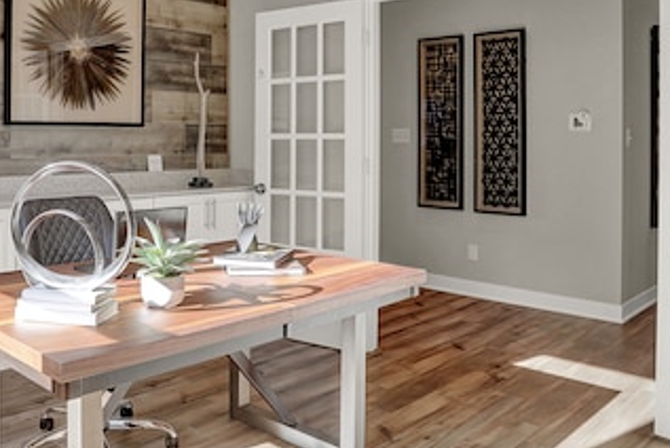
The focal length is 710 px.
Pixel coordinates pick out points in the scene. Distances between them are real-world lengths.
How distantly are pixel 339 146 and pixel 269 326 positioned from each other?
96.7 inches

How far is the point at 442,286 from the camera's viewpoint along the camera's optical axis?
605 centimetres

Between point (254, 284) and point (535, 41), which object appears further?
point (535, 41)

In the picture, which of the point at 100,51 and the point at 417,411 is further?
the point at 100,51

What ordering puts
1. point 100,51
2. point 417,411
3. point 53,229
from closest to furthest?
1. point 53,229
2. point 417,411
3. point 100,51

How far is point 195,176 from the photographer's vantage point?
4761 mm

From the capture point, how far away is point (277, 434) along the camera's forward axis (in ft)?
10.1

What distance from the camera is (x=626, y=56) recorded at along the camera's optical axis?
5127mm

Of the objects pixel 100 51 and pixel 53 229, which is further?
pixel 100 51

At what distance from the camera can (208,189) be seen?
453cm

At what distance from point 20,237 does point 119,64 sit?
8.55 ft

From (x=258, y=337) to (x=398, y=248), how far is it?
426 centimetres

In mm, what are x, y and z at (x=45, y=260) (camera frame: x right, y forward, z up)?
(-1184, 2820, -156)

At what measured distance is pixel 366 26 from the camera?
13.7 feet

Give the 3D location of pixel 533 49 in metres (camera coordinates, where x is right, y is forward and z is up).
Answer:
(1.44, 5.41, 1.30)

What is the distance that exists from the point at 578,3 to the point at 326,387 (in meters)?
3.29

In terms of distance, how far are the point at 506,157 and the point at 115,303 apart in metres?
4.19

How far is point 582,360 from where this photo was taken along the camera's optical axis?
440cm

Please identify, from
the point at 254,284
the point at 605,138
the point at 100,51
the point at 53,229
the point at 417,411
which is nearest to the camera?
the point at 254,284

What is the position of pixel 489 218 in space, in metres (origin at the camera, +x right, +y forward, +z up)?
(1.16, 5.77, 0.06)

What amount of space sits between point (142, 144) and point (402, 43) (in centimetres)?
256

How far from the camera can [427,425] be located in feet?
10.9

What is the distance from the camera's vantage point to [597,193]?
529 cm
